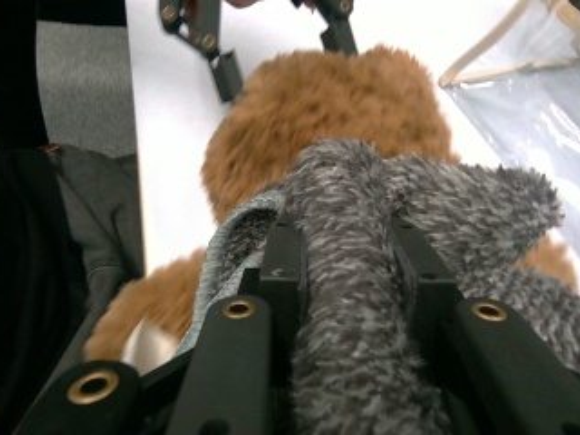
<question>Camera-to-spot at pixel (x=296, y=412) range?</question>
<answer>64 mm</answer>
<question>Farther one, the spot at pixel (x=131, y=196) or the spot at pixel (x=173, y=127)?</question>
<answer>the spot at pixel (x=131, y=196)</answer>
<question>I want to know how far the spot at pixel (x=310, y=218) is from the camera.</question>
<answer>95 mm</answer>
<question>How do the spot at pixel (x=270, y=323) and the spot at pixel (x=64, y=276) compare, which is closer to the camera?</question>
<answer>the spot at pixel (x=270, y=323)</answer>
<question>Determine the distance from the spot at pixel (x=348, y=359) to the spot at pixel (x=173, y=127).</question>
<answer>282 mm</answer>
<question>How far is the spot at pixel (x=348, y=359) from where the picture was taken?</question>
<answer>67 mm</answer>
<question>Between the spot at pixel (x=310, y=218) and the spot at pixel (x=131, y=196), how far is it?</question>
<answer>354 mm</answer>
